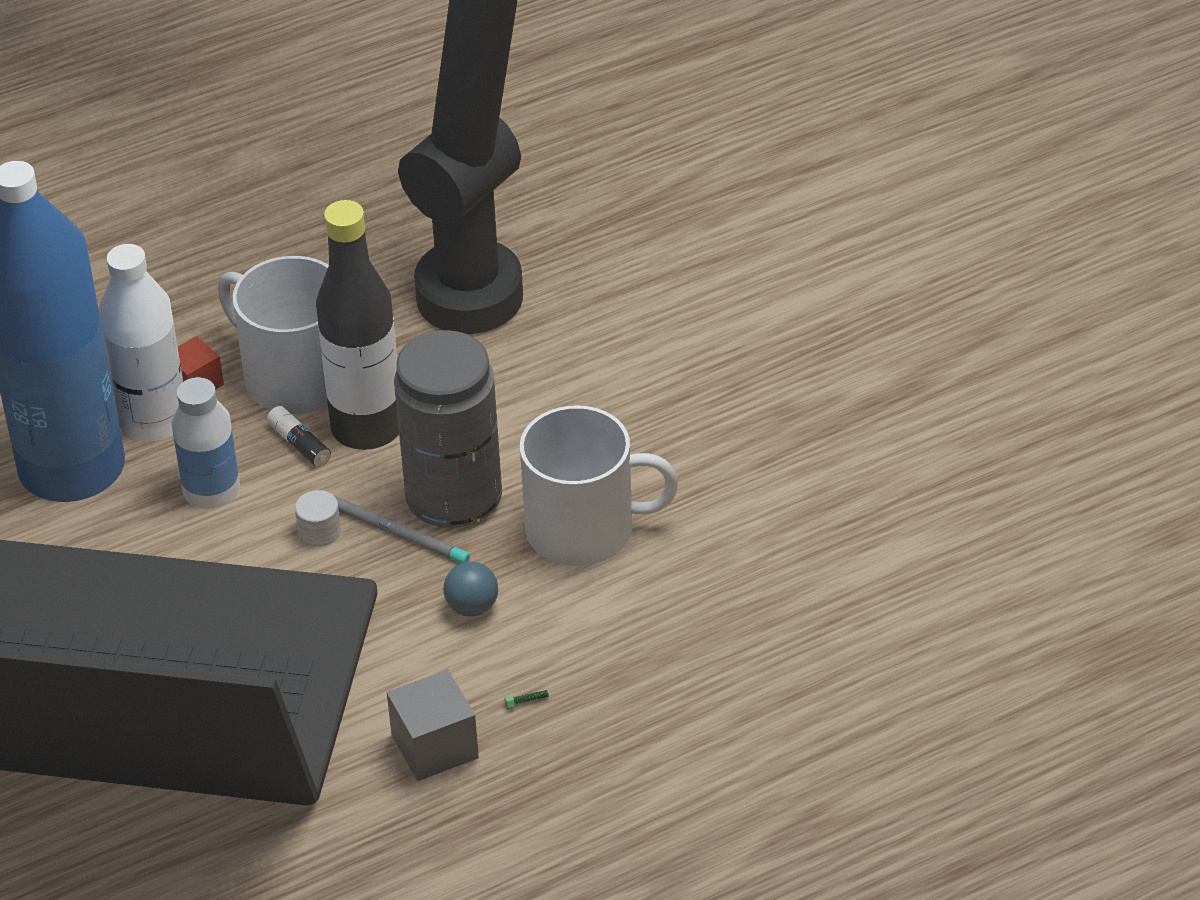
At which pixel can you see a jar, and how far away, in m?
(448, 429), 2.655 m

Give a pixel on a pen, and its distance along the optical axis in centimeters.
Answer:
(402,531), 272.8 centimeters

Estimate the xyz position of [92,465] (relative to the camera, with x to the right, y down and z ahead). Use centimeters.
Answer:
(-40.7, 1.2, 275.6)

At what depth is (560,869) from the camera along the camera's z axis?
2.499m

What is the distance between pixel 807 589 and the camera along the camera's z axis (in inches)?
105.69

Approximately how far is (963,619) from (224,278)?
678 mm

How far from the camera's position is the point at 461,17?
104.56 inches

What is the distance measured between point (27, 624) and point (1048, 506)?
0.809 metres

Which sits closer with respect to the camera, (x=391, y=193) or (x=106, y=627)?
(x=106, y=627)

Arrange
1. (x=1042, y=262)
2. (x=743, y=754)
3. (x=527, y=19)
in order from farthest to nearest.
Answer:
(x=527, y=19) > (x=1042, y=262) > (x=743, y=754)

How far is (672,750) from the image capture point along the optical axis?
8.447ft

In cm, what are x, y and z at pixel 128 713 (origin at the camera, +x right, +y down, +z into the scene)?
(-33.5, 18.7, 244.2)

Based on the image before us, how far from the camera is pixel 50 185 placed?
304.8 cm

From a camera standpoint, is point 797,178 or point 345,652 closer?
point 345,652

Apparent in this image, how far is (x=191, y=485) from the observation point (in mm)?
2749

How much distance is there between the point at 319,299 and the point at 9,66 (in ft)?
1.970

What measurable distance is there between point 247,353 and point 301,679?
0.325 meters

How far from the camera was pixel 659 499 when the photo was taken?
2710 mm

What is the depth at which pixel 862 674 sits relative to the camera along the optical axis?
262.2cm
